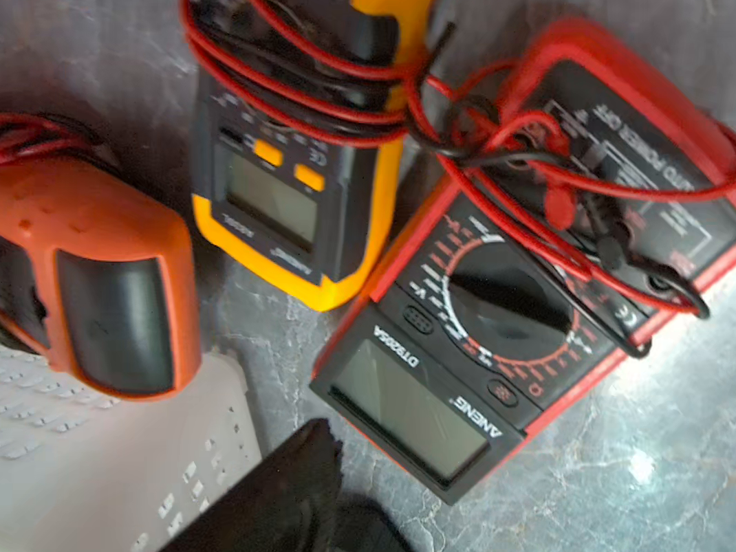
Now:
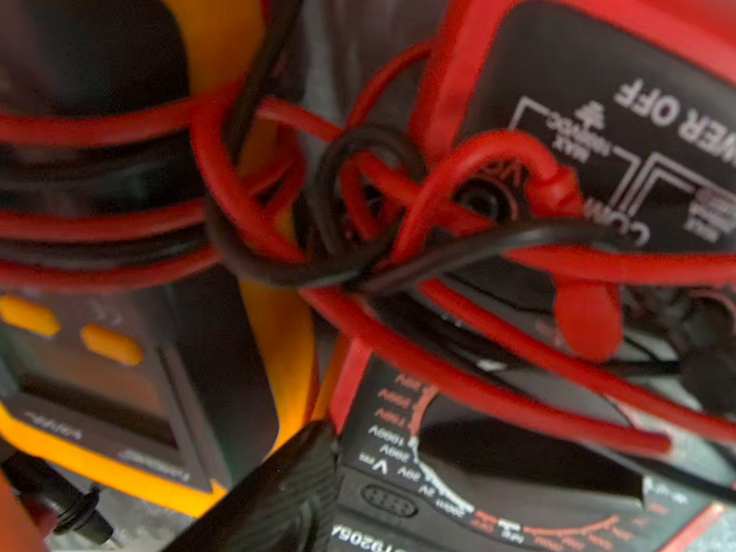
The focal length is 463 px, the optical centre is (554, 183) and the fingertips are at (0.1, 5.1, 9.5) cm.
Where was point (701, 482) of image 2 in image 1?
[605, 326]
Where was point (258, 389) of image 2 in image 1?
[363, 233]
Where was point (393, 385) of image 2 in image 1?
[445, 239]
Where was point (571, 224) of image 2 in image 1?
[562, 158]
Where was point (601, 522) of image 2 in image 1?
[540, 359]
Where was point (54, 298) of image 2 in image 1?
[291, 144]
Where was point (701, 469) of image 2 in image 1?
[606, 320]
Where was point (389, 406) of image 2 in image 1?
[438, 252]
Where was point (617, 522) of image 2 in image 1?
[549, 361]
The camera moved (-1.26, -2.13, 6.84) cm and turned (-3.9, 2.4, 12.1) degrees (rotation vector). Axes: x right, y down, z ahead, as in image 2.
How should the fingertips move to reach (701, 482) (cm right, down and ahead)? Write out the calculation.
Same point in image 1: (605, 326)
Lens distortion: small
Corrected for the turn = (605, 326) rotated by (3.9, -2.4, -12.1) degrees = (610, 280)
Disparity in y = 280 - 482 = -202 px
Pixels from centre = 280 - 183 = 97 px
Depth = (focal length × move down - pixels from centre × move ahead) / disparity = (463 × (-2.13) - 97 × 6.84) / (-202) = (-986.19 - 663.48) / (-202) = -1649.67 / (-202) = 8.2 cm
Right of the camera ≈ 2.6 cm
Down from the camera ≈ 4.9 cm
From the fingertips = (right, down, depth) - fingertips = (2.6, 4.9, 8.2) - (0.1, 5.1, 9.5) = (2.5, -0.2, -1.3) cm
Between the fingers? maybe
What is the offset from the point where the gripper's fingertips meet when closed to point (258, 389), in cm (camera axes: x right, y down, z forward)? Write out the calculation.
Same point in image 1: (363, 233)
Lens distortion: small
Corrected for the turn = (363, 233) rotated by (3.9, -2.4, -12.1) degrees = (353, 243)
Disparity in y = 243 - 389 = -146 px
Pixels from centre = 243 - 183 = 60 px
Depth = (focal length × move down - pixels from centre × move ahead) / disparity = (463 × (-2.13) - 60 × 6.84) / (-146) = (-986.19 - 410.4) / (-146) = -1396.59 / (-146) = 9.6 cm
Right of the camera ≈ -6.2 cm
Down from the camera ≈ 4.0 cm
From the fingertips = (right, down, depth) - fingertips = (-6.2, 4.0, 9.6) - (0.1, 5.1, 9.5) = (-6.3, -1.1, 0.1) cm
Between the fingers? no
